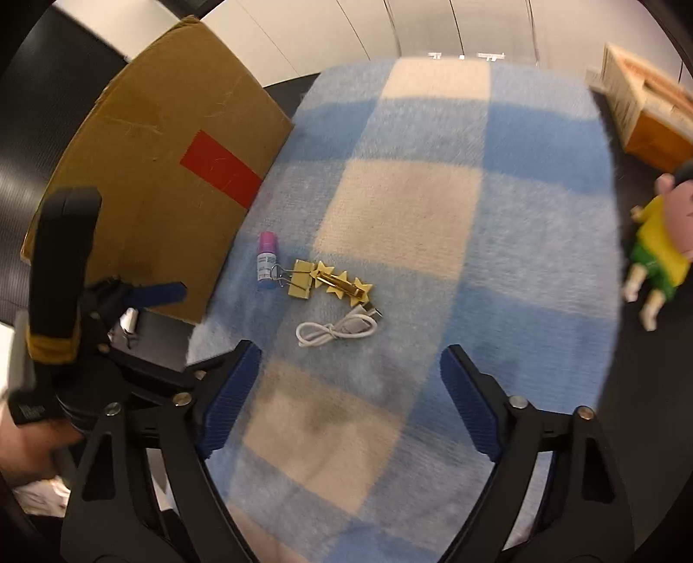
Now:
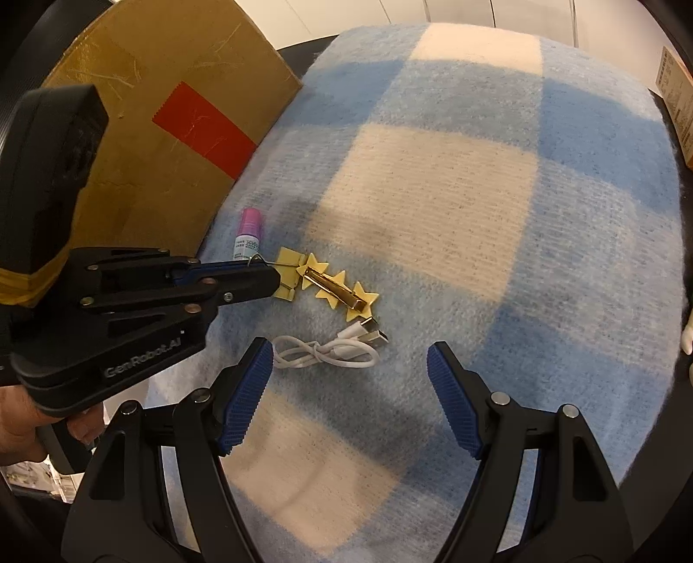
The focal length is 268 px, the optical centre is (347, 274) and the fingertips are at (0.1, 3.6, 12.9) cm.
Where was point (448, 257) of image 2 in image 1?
[418, 253]
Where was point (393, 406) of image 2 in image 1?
[391, 362]
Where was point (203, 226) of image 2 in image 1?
[225, 249]
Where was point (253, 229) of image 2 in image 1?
[270, 248]
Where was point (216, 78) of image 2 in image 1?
[226, 125]
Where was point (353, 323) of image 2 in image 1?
[356, 307]
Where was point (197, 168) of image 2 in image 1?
[218, 201]
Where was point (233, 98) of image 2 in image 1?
[241, 141]
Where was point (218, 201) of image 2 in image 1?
[235, 227]
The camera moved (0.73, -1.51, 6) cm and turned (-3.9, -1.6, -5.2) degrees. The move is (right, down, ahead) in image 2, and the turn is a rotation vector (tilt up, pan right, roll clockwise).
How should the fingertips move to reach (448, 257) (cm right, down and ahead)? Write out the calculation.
In image 1: (418, 253)
Lens distortion: too large to triangulate
Depth by eye ≈ 13.6 cm
Right of the camera ≈ 5.4 cm
Down from the camera ≈ -0.9 cm
Offset = (right, down, depth) − fingertips = (5.4, -0.9, 13.6) − (0.1, 3.6, 12.9) = (5.3, -4.5, 0.7) cm
Between the fingers? no
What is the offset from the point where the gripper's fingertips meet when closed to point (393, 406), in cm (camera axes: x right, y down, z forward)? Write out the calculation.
In image 1: (391, 362)
Lens distortion: too large to triangulate
Depth by eye ≈ 12.7 cm
Right of the camera ≈ 2.4 cm
Down from the camera ≈ 6.9 cm
Offset = (right, down, depth) − fingertips = (2.4, 6.9, 12.7) − (0.1, 3.6, 12.9) = (2.3, 3.3, -0.2) cm
Between the fingers? no
